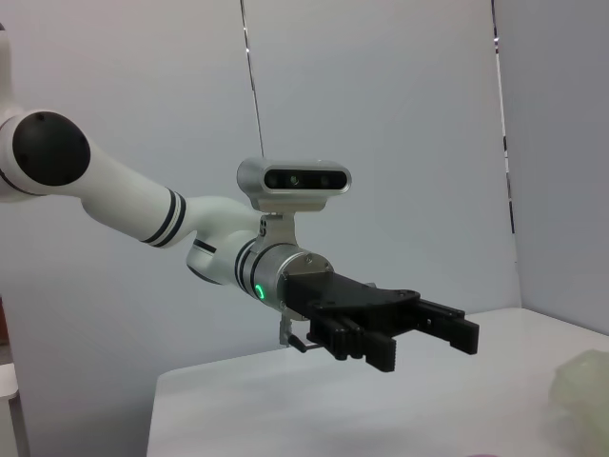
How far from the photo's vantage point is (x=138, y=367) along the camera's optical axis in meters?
0.911

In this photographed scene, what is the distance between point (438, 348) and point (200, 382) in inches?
13.24

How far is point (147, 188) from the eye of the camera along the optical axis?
54.7 centimetres

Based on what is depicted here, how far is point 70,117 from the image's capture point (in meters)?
0.872

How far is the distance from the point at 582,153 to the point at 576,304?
21.9cm

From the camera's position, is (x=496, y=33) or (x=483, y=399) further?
(x=496, y=33)

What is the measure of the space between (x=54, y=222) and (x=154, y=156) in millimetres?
179

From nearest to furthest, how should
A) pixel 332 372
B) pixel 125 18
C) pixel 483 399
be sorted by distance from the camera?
1. pixel 483 399
2. pixel 332 372
3. pixel 125 18

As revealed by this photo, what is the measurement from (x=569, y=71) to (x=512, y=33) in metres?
0.151

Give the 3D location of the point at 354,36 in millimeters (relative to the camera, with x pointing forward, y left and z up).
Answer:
(917, -69, 306)

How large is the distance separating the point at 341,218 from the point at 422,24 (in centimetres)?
33.6

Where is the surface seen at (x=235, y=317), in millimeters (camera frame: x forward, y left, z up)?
(926, 121, -141)

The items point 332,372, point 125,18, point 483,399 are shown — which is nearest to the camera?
point 483,399

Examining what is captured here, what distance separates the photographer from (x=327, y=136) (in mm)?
928

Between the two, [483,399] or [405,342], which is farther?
[405,342]

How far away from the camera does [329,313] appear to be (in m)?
0.413

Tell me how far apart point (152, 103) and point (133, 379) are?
0.431 m

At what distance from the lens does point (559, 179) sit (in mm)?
832

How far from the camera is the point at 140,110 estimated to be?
2.900 feet

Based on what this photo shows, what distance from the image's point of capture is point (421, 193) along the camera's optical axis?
3.123 ft

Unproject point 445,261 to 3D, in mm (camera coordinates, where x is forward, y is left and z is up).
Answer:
(966, -226, -53)

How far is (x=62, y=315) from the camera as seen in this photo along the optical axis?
2.925ft

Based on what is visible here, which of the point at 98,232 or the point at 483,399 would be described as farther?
the point at 98,232
